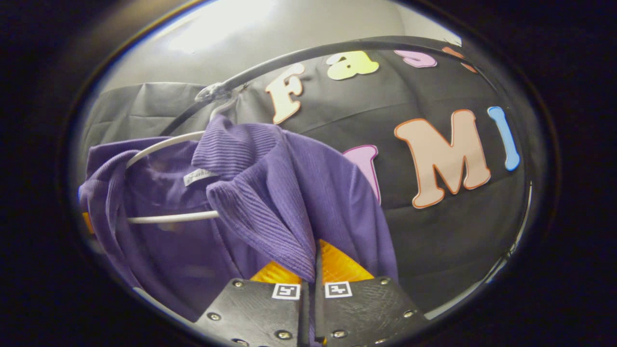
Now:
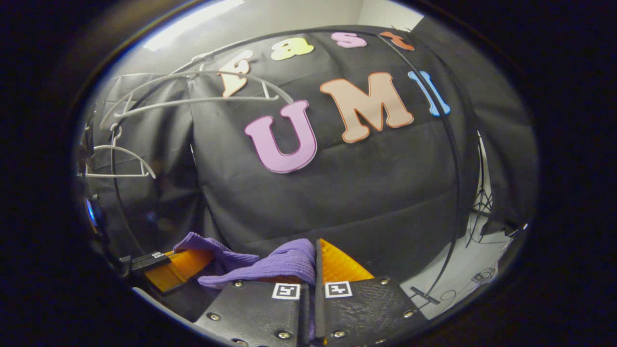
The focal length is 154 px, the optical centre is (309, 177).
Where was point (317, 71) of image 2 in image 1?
[389, 102]
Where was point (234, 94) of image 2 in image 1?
[287, 121]
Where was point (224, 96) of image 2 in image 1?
[275, 122]
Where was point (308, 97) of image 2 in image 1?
[377, 140]
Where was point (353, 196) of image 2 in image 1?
[404, 263]
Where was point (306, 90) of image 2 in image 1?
[374, 129]
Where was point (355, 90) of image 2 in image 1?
[437, 137]
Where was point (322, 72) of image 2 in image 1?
[395, 105]
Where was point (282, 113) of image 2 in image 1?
[344, 157]
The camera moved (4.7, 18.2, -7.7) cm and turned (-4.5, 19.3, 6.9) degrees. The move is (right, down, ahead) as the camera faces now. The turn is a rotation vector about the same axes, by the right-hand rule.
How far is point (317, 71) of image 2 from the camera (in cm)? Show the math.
Same point in image 1: (389, 102)
Lens distortion: too large to triangulate
Depth ≈ 53.3 cm
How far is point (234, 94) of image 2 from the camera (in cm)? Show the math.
Same point in image 1: (287, 121)
Lens distortion: too large to triangulate
Depth ≈ 61.2 cm
